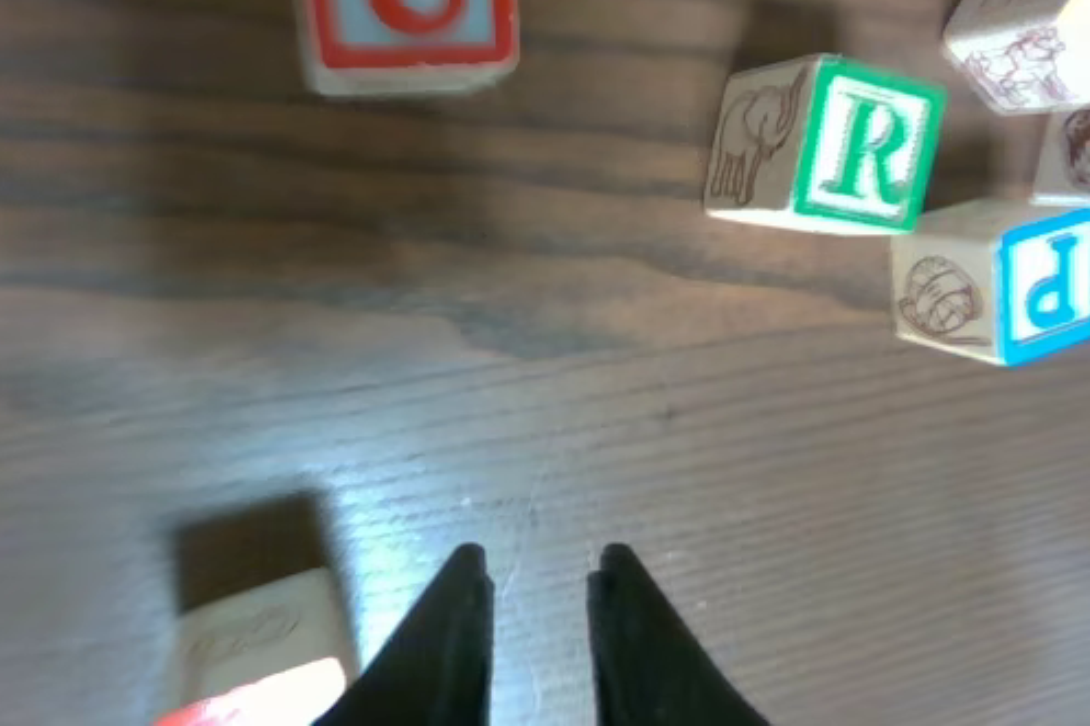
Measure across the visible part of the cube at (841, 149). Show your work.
Actual size ~ 4.0 cm
Edges: (718, 126), (930, 166)
Size in the image = sqrt((930 - 718)**2 + (166 - 126)**2) = 216 px
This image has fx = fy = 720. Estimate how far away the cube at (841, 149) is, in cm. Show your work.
Distance = focal length * actual size / size in the image = 720 * 4.0 / 216 = 13.3 cm
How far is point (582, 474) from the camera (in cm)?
15.8
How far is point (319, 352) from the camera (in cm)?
13.5
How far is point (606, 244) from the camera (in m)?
0.15
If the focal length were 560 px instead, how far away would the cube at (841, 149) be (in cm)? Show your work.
Distance = focal length * actual size / size in the image = 560 * 4.0 / 216 = 10.4 cm
